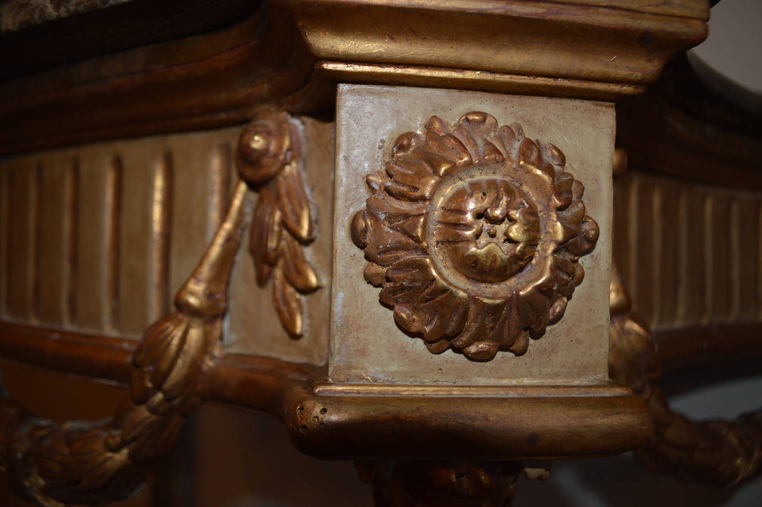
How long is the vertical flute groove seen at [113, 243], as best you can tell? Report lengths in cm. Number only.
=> 5.4
